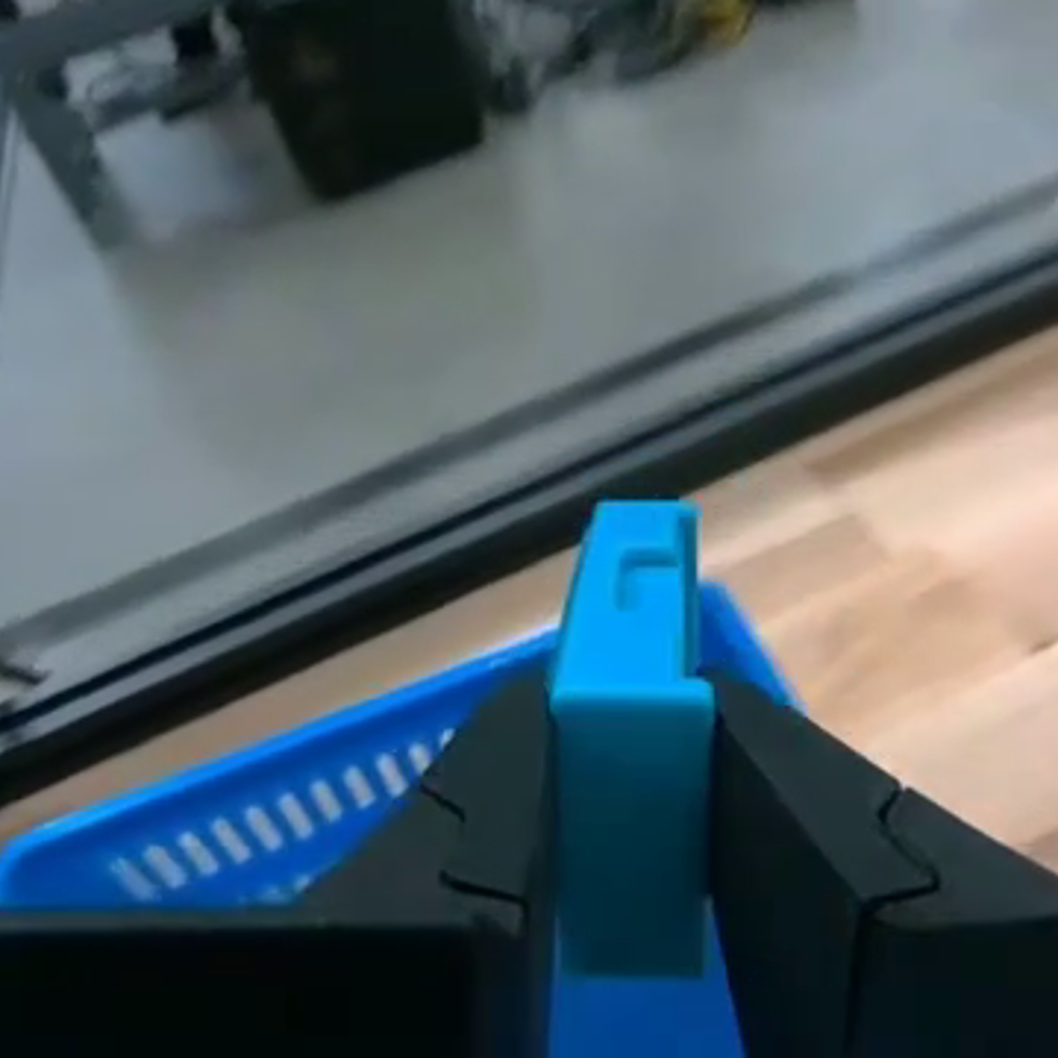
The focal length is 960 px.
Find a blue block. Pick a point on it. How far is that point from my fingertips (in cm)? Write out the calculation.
Where the fingertips would meet: pixel (634, 704), depth ~ 11.0 cm
Blue block: pixel (633, 700), depth ~ 8.6 cm
Ahead = object depth - fingertip depth = 8.6 - 11.0 = -2.4 cm
Right of the fingertips ~ -0.2 cm
Down from the fingertips ~ -0.4 cm
Total distance = sqrt(ahead**2 + right**2 + down**2) = sqrt((-2.4)**2 + (-0.2)**2 + (-0.4)**2) = 2.4 cm
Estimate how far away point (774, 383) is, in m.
0.287
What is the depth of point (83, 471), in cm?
191.6
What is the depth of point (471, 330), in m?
1.954
